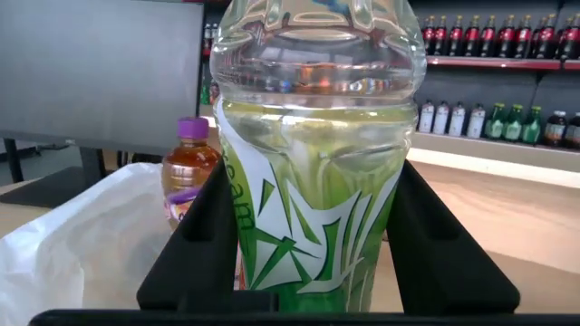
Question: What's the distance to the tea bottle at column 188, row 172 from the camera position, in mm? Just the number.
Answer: 285

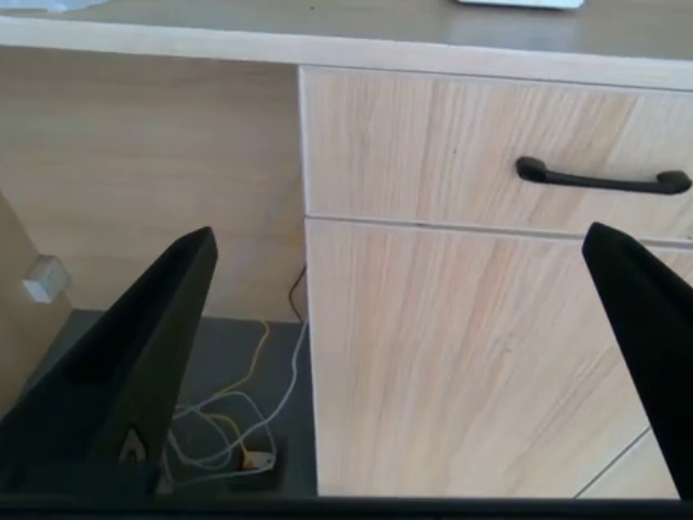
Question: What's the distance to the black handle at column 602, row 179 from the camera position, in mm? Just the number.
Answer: 353

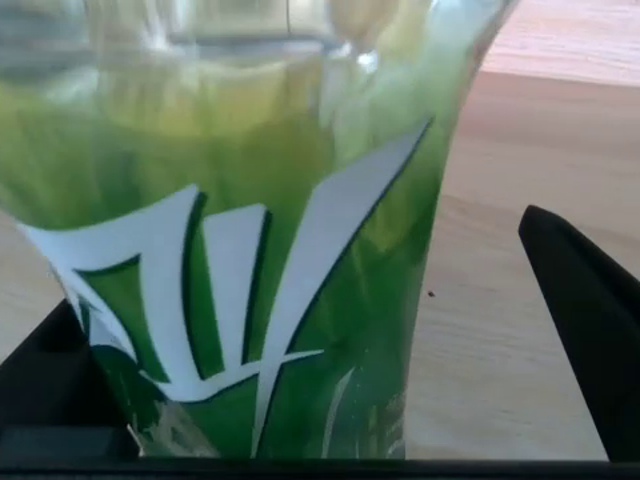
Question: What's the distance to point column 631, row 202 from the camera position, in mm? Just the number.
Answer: 257

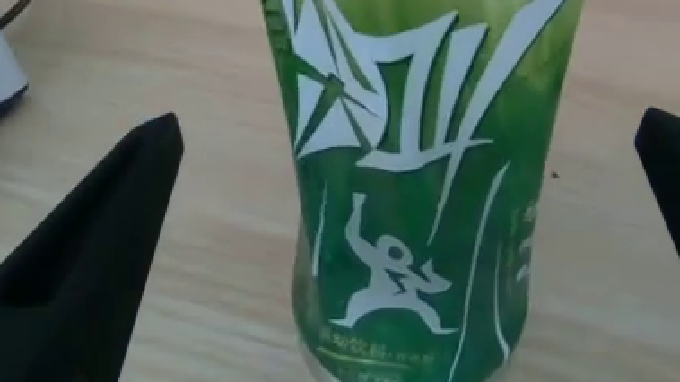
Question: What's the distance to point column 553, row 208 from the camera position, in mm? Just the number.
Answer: 241

